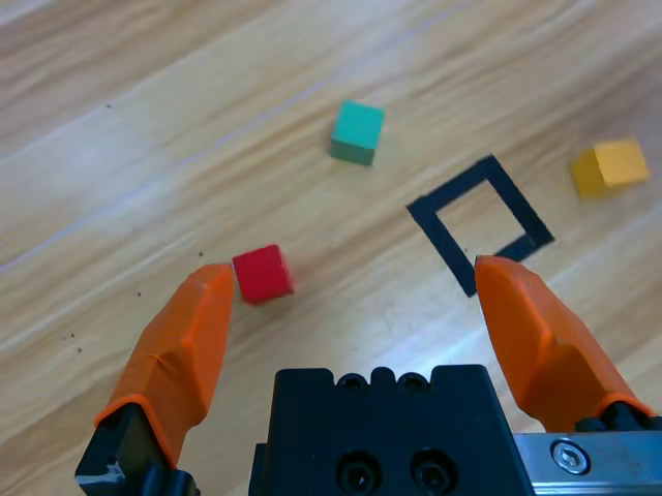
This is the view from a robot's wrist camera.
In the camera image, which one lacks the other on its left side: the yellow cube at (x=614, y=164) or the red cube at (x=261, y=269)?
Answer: the red cube
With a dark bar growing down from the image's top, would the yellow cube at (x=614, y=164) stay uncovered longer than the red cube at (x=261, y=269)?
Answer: no
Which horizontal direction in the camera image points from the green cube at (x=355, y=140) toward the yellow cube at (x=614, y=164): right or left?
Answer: right
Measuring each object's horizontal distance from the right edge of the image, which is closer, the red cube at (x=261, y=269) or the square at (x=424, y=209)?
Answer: the square
